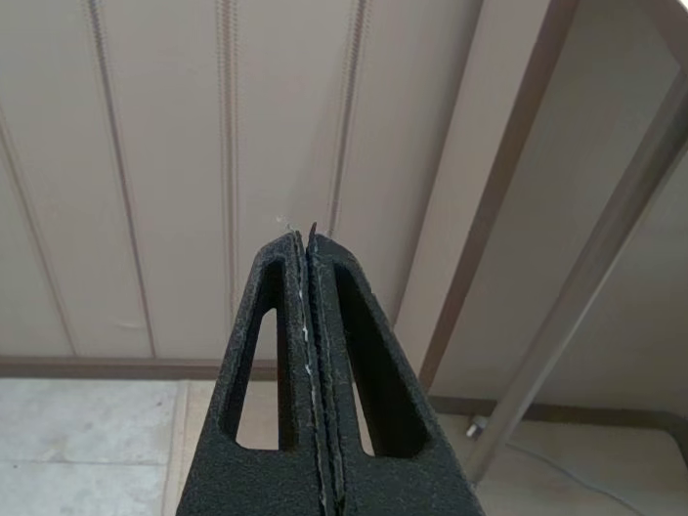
- What's the z-distance of point x=668, y=513 from the camera, in mm? Digits only.
= 935
- Say which is nearer to the lens: point x=85, y=268 or point x=283, y=85.
= point x=283, y=85
- Need depth of point x=263, y=151 from the camera. In mm, please. Digits only.
= 672
- Range to point x=445, y=102, in mm? Digits only.
= 649
- Checking: how far is point x=85, y=268 from point x=417, y=118, in mm? Digits only.
= 437
- How far is point x=105, y=3 to point x=283, y=85, in mm? Digits only.
= 179
- I'd like the distance from the camera to point x=417, y=118. In mm, please. Digits only.
= 659
- Camera distance of point x=105, y=3, in mm? Digits only.
= 547
